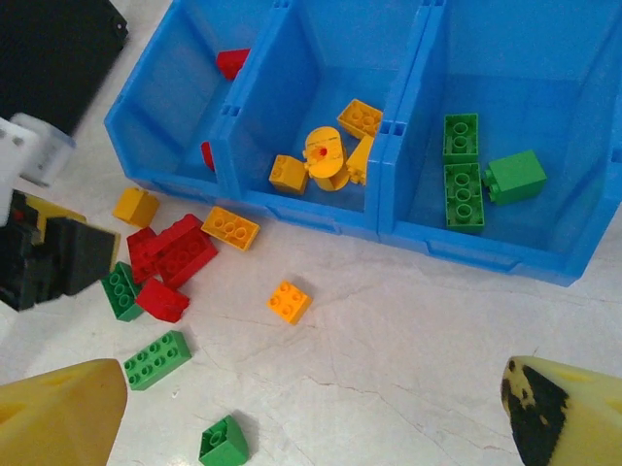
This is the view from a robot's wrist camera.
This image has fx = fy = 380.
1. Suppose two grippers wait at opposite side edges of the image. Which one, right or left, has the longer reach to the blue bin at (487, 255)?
left
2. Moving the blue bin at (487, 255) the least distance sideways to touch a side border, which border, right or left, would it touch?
right
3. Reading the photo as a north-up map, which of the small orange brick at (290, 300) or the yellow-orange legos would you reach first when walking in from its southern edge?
the small orange brick
